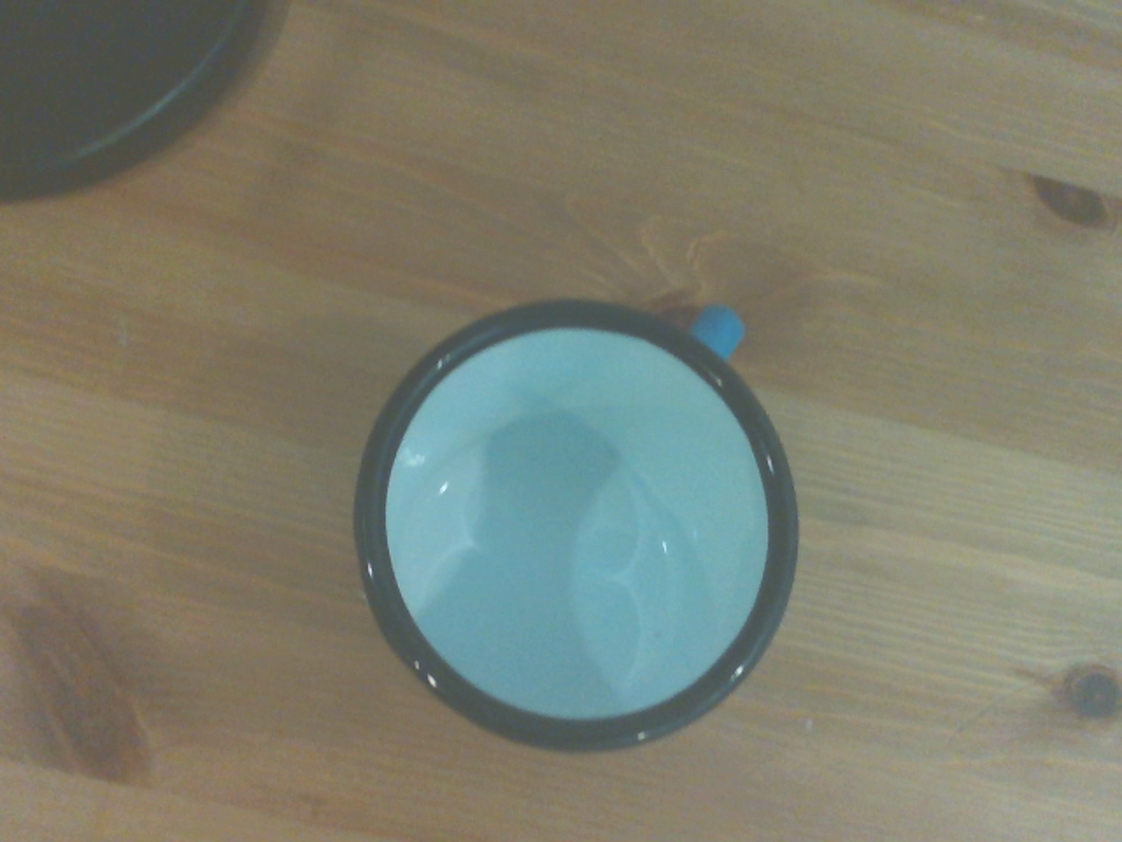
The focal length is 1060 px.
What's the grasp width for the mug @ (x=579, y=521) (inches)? 3.5 in
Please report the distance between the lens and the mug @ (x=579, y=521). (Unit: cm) 29.4 cm
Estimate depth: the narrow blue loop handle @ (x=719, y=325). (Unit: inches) 11.8 in
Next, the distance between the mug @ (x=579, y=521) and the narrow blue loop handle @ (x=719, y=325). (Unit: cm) 6.8 cm
